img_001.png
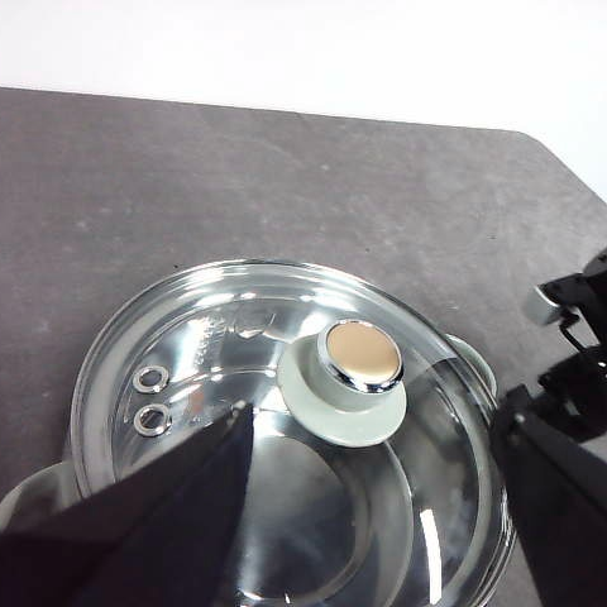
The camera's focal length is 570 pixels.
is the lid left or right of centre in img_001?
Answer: right
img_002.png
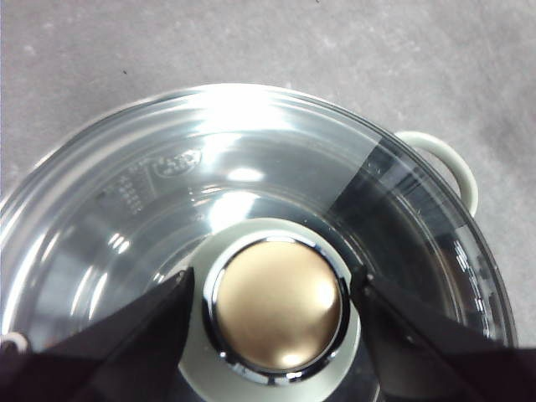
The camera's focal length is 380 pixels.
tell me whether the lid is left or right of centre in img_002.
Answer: left
